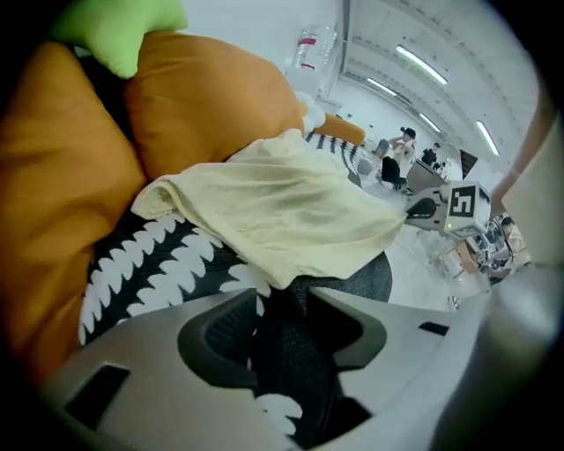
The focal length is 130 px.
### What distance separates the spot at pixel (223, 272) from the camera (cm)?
Roughly 13.8 cm from the viewpoint.

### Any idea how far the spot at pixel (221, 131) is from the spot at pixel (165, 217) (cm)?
Roughly 17.6 cm in a straight line.

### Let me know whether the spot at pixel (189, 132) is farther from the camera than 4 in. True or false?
true

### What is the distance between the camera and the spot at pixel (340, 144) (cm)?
69.6 cm from the camera.

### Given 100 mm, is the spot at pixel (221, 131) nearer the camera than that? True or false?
false

